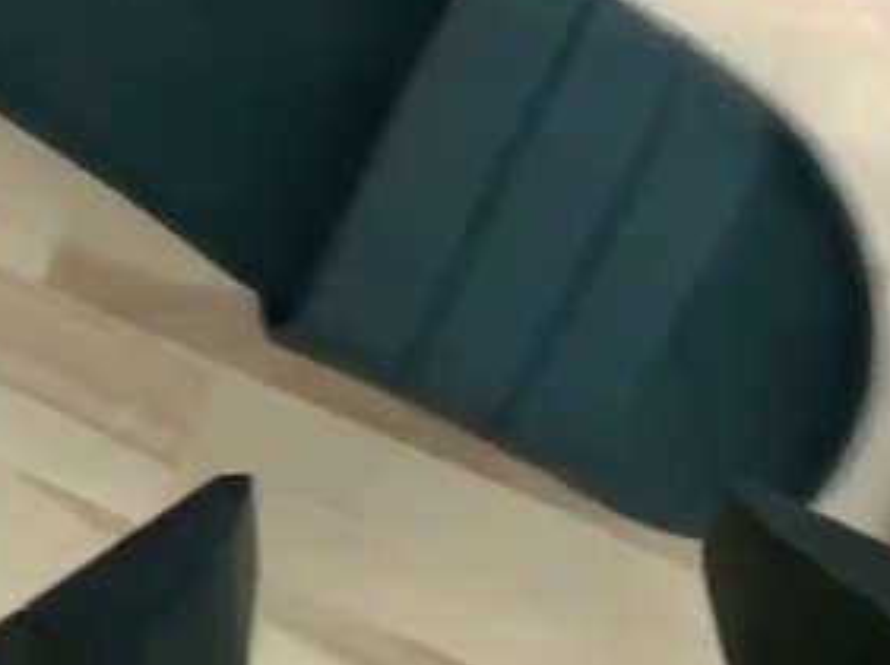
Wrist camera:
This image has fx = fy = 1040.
How much jaw opening does the textured strap require?
63 millimeters.
